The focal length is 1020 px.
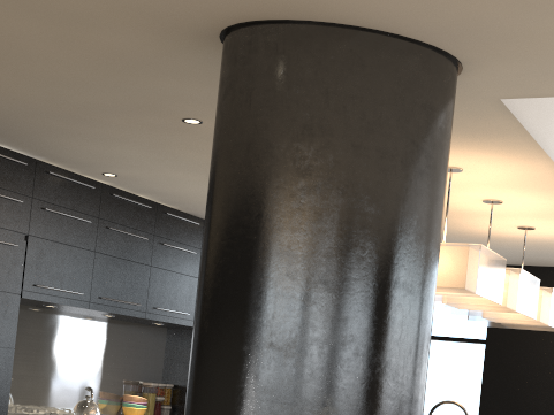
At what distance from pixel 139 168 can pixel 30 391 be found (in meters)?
2.10

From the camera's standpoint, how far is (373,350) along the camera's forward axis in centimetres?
347

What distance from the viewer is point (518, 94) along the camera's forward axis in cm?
418

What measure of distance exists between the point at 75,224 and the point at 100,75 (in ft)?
8.19

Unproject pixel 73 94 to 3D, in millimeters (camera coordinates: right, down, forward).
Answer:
(-950, -522, 4789)

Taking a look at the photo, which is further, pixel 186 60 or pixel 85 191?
pixel 85 191

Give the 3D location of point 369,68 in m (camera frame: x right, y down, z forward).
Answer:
(0.31, -0.46, 3.57)

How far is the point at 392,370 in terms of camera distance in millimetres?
3505

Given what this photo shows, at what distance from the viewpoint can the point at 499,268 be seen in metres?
5.54

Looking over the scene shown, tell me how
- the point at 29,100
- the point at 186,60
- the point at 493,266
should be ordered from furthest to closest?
the point at 493,266 > the point at 29,100 > the point at 186,60

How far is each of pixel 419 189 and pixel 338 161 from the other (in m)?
0.33

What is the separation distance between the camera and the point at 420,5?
10.9 feet

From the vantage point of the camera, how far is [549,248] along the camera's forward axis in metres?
8.15

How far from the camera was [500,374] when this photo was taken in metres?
9.17

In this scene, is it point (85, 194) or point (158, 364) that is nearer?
point (85, 194)

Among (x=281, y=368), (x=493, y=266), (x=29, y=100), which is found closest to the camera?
(x=281, y=368)

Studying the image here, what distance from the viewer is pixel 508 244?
26.6 ft

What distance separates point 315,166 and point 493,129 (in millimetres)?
1519

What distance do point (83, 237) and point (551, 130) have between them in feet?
10.4

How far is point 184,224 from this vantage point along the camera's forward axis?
8.02 m

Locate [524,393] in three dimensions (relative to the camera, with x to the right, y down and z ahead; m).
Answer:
(2.19, 1.65, 9.05)

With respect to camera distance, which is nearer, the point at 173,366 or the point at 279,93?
the point at 279,93

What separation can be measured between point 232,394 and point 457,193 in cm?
324
